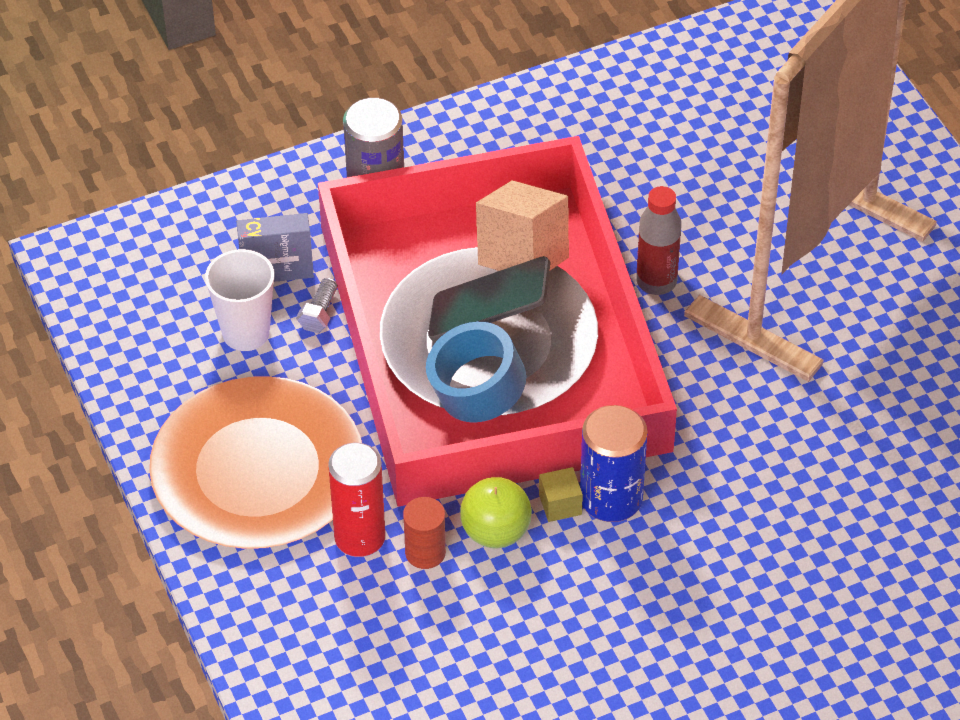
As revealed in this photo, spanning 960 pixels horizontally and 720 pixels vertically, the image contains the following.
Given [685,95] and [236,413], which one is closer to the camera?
[236,413]

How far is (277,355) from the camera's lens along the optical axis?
3053mm

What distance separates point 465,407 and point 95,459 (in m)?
1.08

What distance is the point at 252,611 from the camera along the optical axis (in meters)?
2.85

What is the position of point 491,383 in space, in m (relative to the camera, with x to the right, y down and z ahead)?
(0.012, 0.024, 2.912)

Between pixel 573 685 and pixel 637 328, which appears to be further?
pixel 637 328

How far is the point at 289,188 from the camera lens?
3.21 m

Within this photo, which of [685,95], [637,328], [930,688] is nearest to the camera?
[930,688]

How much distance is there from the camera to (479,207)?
9.993ft

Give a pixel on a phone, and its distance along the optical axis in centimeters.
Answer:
(491, 297), 302.6 centimeters

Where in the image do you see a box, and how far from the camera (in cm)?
(522, 226), 302.0 cm

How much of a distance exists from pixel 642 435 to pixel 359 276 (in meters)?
0.45

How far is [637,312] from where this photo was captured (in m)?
2.99

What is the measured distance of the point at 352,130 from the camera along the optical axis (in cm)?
309.5

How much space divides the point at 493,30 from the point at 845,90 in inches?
61.93

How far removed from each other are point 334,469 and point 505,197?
427mm

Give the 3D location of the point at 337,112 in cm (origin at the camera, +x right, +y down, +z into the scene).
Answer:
(-21.8, -37.9, 428.4)

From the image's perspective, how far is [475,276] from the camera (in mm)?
3104

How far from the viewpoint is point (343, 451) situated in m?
2.80
